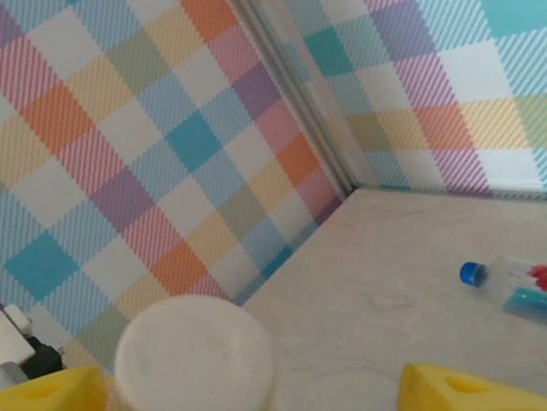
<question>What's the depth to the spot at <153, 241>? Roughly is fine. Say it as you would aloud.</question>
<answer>thirty-four inches</answer>
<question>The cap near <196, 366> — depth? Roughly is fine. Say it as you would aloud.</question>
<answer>three inches</answer>
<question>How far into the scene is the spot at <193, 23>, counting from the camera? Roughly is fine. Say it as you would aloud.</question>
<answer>thirty-four inches</answer>
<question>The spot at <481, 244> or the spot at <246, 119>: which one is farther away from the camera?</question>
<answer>the spot at <246, 119></answer>
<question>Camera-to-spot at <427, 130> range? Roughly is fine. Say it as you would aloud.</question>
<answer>thirty-two inches</answer>
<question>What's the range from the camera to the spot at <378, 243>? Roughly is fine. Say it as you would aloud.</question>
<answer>thirty-three inches</answer>
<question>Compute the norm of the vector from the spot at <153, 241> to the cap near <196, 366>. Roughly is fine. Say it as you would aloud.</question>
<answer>thirty-two inches</answer>
